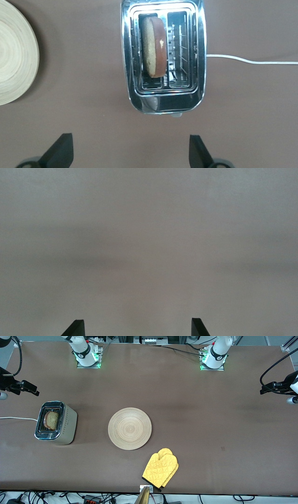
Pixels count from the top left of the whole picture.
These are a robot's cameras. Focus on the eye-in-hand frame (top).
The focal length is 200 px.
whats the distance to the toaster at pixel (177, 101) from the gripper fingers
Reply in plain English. From the end effector fingertips to the toaster at pixel (177, 101) it is 0.224 metres.
